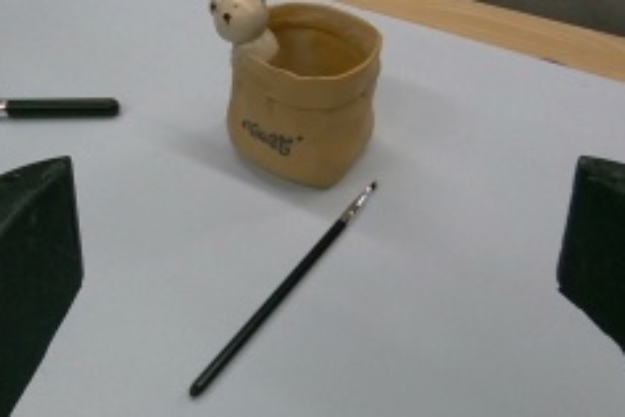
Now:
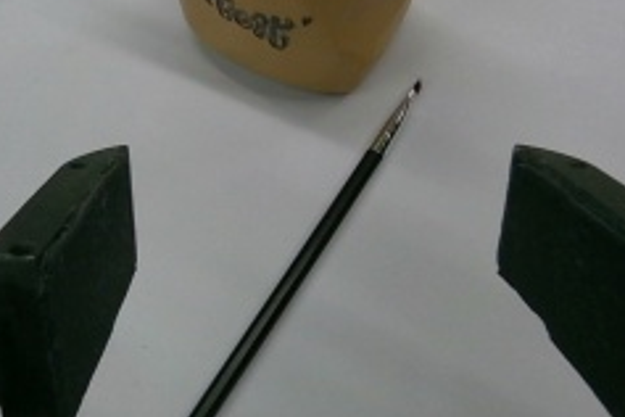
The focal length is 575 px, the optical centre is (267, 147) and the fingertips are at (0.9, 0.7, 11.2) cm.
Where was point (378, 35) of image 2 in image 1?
[345, 151]
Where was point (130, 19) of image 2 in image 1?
[194, 138]
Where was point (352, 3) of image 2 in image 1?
[325, 129]
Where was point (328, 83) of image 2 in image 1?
[313, 178]
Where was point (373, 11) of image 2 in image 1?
[339, 134]
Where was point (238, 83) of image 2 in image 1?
[260, 179]
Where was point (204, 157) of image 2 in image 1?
[233, 221]
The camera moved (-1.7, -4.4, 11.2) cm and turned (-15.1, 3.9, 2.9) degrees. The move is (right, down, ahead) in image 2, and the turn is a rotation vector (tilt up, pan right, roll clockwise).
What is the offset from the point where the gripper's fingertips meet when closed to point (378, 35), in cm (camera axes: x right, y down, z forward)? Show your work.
Same point in image 1: (345, 151)
Lens distortion: small
Corrected for the turn = (345, 151) rotated by (15.1, -3.9, -2.9) degrees = (303, -6)
Shift in x = 303 - 378 = -75 px
Pixels from centre = 303 - 267 = 36 px
Depth = (focal length * move right - pixels from centre * move ahead) / shift = (575 * (-1.7) - 36 * 11.2) / (-75) = (-977.5 - 403.2) / (-75) = -1380.7 / (-75) = 18.4 cm
Right of the camera = (x - centre x) * depth / focal length = (378 - 267) * 18.4 / 575 = 3.6 cm
Down from the camera = (y - centre y) * depth / focal length = (35 - 147) * 18.4 / 575 = -3.6 cm
From the fingertips = (right, down, depth) - fingertips = (3.6, -3.6, 18.4) - (0.9, 0.7, 11.2) = (2.7, -4.3, 7.2) cm
Is that point where the fingertips would close? no
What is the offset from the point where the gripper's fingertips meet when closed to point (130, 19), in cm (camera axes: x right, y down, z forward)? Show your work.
Same point in image 1: (194, 138)
Lens distortion: small
Corrected for the turn = (194, 138) rotated by (15.1, -3.9, -2.9) degrees = (146, -14)
Shift in y = -14 - 19 = -33 px
Pixels from centre = -14 - 147 = -161 px
Depth = (focal length * move down - pixels from centre * move ahead) / shift = (575 * (-4.4) - (-161) * 11.2) / (-33) = (-2530 - (-1803.2)) / (-33) = -726.8 / (-33) = 22.0 cm
Right of the camera = (x - centre x) * depth / focal length = (130 - 267) * 22.0 / 575 = -5.2 cm
Down from the camera = (y - centre y) * depth / focal length = (19 - 147) * 22.0 / 575 = -4.9 cm
From the fingertips = (right, down, depth) - fingertips = (-5.2, -4.9, 22.0) - (0.9, 0.7, 11.2) = (-6.1, -5.6, 10.8) cm
Is that point where the fingertips would close? no
